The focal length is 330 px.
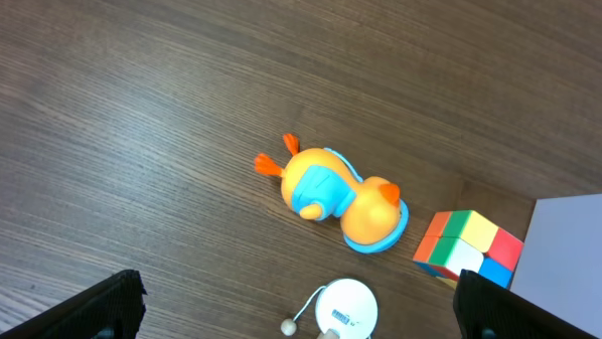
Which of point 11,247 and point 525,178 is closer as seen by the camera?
point 11,247

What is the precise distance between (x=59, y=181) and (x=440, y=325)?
0.33 m

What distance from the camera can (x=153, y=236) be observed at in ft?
0.83

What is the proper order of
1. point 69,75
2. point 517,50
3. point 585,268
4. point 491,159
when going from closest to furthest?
point 585,268
point 69,75
point 491,159
point 517,50

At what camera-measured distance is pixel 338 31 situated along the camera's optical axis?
311 millimetres

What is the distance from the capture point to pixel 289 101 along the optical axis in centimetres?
29.1

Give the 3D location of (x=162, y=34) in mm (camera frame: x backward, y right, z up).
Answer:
(-284, -121, 118)

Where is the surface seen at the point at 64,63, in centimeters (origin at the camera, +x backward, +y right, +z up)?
(-26.7, -19.5, 8.7)

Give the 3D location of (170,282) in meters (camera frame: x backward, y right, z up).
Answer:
(-0.249, -0.100, -0.086)

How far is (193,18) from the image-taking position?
0.29 metres

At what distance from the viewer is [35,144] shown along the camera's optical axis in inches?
9.94

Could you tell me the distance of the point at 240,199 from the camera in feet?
0.88

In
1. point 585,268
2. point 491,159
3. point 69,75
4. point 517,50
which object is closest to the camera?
point 585,268

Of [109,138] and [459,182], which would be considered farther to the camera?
[459,182]

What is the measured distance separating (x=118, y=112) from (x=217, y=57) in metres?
0.10

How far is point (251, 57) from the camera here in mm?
293

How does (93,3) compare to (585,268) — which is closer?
(585,268)

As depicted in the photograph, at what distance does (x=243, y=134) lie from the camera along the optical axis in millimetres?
279

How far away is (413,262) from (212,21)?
27.7cm

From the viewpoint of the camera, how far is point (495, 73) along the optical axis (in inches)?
12.98

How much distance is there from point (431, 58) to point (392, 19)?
55 millimetres

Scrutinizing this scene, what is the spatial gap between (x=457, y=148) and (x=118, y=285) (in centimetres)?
30.1

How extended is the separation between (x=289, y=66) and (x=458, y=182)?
0.618 feet
